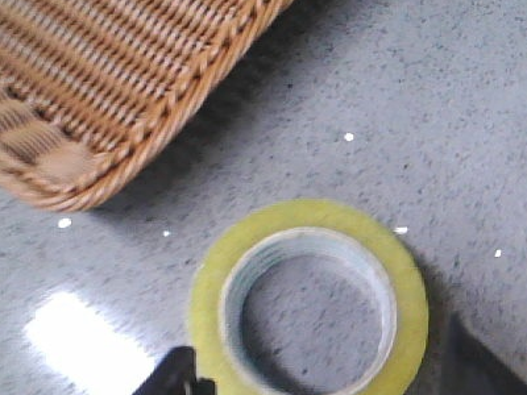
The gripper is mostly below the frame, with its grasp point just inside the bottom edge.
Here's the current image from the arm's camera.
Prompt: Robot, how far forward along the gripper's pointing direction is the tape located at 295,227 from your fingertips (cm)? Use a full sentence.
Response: For the fingertips to be even with the tape located at 295,227, the arm must advance 19 centimetres.

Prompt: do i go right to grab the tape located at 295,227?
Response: No

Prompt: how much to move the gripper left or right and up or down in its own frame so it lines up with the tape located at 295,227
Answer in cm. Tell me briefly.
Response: It's 1 centimetre to the left and 4 centimetres down.

